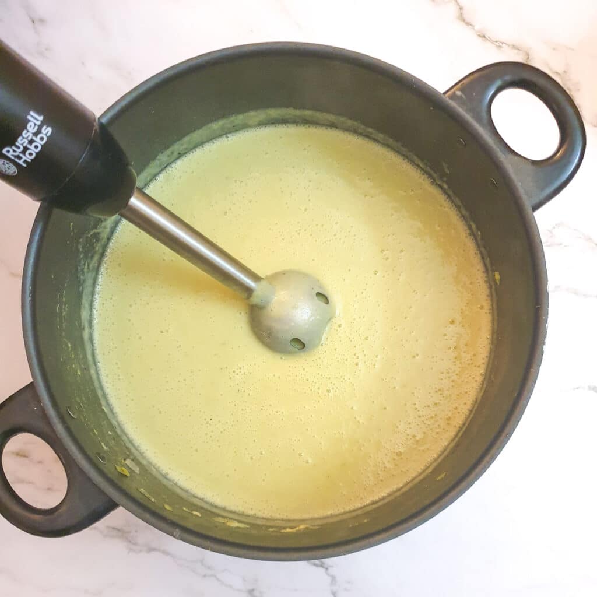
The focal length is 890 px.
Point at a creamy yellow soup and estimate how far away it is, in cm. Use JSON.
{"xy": [326, 388], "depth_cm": 53.2}
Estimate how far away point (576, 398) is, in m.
0.528
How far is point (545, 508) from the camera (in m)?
0.522
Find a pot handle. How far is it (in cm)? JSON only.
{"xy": [558, 105], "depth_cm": 46.4}
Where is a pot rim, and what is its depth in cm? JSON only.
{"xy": [458, 482], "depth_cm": 43.5}
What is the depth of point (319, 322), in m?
0.523
